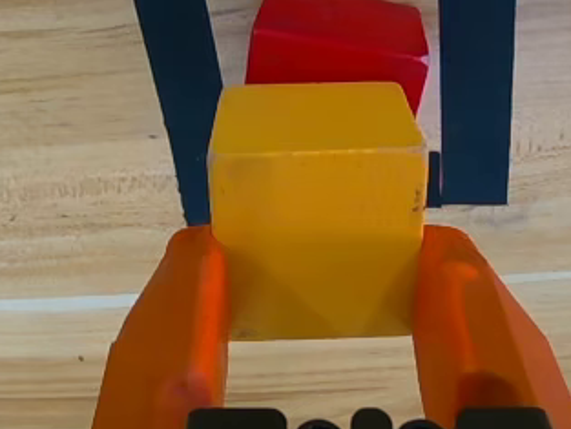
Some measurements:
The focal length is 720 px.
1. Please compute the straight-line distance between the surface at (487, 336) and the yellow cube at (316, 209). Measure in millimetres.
Going straight from the surface at (487, 336) to the yellow cube at (316, 209) covers 38mm.
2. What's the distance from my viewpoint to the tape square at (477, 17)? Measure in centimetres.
Relative to the camera, the tape square at (477, 17) sits at a depth of 19.0cm.
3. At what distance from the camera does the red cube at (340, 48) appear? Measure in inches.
The red cube at (340, 48) has a depth from the camera of 6.1in.
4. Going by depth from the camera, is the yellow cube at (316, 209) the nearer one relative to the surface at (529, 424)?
No.
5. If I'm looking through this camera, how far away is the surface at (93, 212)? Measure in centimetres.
Measured from the camera, the surface at (93, 212) is 23.7cm away.
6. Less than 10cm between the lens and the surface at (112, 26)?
No.
